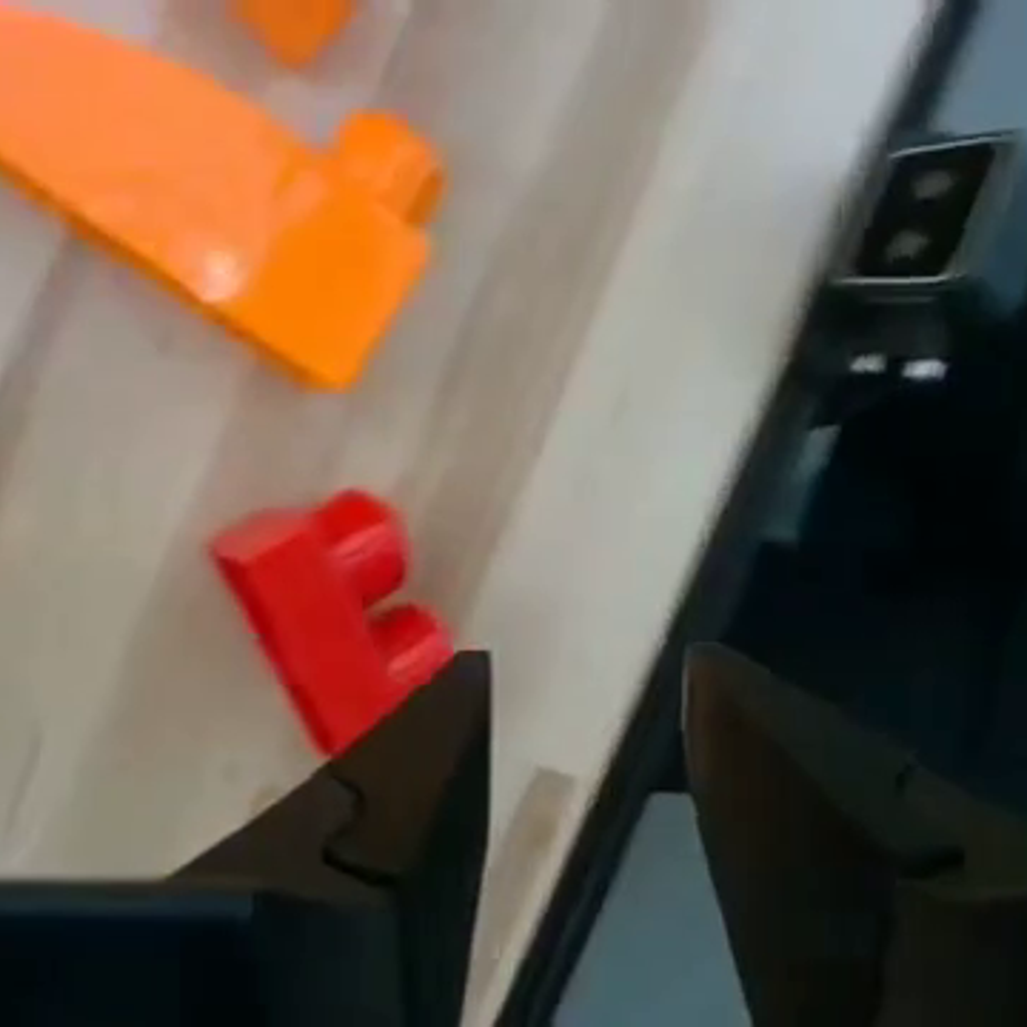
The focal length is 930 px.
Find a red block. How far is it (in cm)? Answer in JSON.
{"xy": [312, 560], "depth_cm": 19.9}
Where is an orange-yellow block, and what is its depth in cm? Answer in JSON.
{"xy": [275, 226], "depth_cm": 18.3}
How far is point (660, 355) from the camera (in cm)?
26.3
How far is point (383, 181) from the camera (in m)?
0.195
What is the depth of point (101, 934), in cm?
3.6
